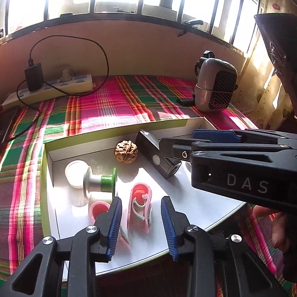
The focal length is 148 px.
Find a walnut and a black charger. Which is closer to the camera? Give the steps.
Walnut: at (126, 152), depth: about 16.8 cm
Black charger: at (33, 77), depth: about 24.4 cm
Comparison: 16.8 < 24.4
Closer: walnut
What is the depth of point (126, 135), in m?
0.19
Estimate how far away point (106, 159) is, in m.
0.18
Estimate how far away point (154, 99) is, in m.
0.32
